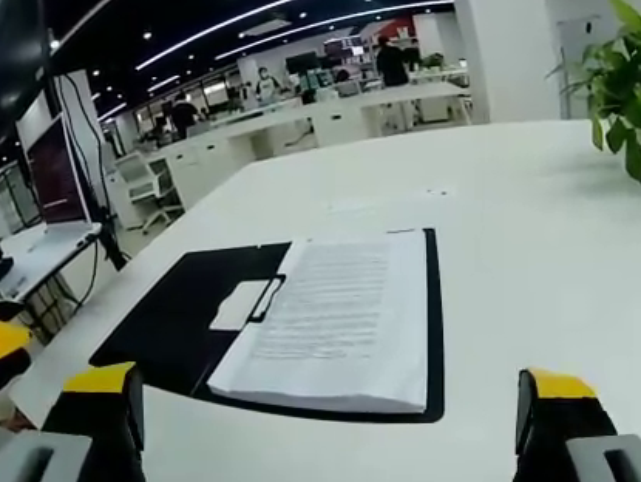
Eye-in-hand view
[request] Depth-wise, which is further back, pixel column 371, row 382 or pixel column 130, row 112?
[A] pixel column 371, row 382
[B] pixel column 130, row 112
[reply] B
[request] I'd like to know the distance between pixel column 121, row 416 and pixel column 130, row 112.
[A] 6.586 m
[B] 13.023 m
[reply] A
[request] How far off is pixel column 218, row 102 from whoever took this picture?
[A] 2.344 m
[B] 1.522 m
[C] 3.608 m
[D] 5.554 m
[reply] D
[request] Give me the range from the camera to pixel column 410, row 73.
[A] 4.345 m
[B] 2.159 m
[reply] A
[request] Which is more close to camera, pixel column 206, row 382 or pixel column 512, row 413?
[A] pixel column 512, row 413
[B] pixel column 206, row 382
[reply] A
